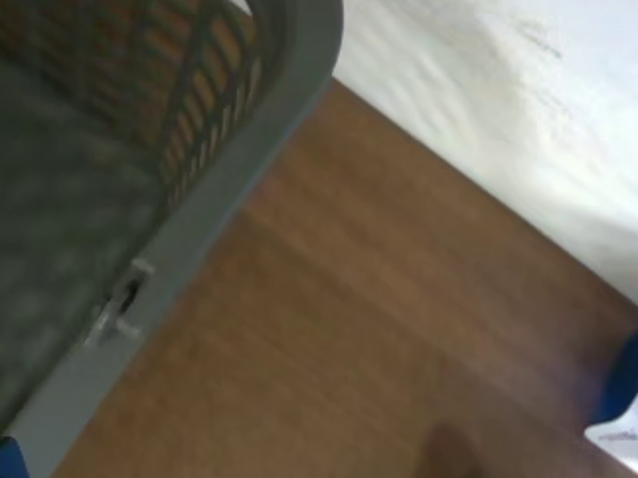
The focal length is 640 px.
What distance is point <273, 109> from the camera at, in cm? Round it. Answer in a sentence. The distance from the camera to point <273, 109> is 23 cm.
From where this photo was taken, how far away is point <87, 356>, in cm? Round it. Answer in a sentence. The z-distance from the camera to point <87, 356> is 20 cm.
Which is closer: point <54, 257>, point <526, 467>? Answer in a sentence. The nearer to the camera, of point <54, 257> and point <526, 467>, is point <54, 257>.
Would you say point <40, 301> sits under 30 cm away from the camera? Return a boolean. False
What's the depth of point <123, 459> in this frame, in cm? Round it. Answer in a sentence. From where the picture was taken, point <123, 459> is about 44 cm away.
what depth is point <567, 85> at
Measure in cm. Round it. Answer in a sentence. The photo places point <567, 85> at a depth of 44 cm.
